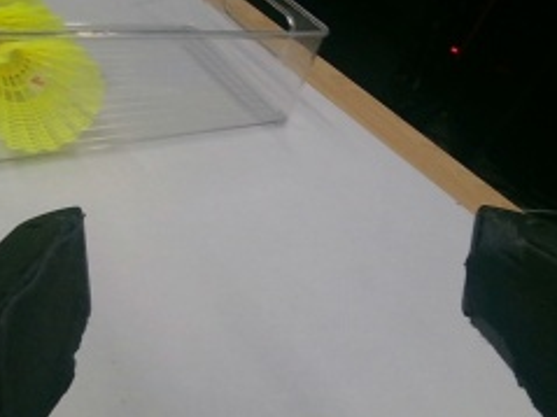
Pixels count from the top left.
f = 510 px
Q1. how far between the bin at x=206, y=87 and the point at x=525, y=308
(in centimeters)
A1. 26.1 centimeters

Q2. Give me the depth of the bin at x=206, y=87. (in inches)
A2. Estimated at 12.3 inches.

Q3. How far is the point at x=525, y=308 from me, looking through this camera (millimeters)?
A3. Maybe 83 millimeters.

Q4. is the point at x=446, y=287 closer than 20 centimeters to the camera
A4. No.

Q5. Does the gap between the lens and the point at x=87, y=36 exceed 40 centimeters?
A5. No.

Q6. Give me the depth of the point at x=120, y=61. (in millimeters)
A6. About 260 millimeters from the camera.

